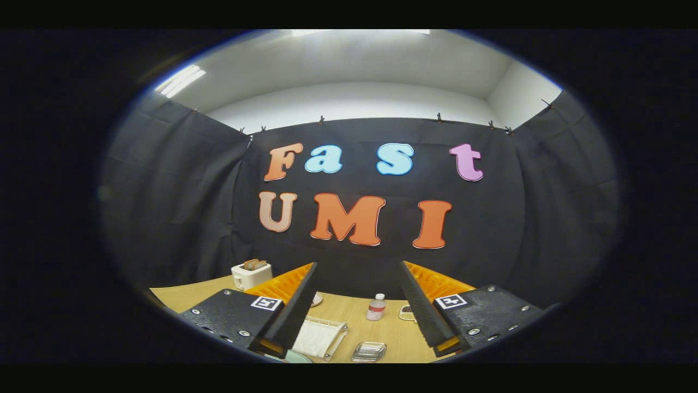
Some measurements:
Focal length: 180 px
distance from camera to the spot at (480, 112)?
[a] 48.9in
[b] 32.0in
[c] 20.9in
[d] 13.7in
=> [a]
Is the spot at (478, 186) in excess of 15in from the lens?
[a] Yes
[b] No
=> [a]
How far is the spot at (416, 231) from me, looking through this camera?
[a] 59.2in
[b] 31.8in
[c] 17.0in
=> [b]
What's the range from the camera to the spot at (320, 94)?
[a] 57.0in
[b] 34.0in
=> [a]
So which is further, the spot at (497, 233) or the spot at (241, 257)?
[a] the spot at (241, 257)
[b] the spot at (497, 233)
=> [a]
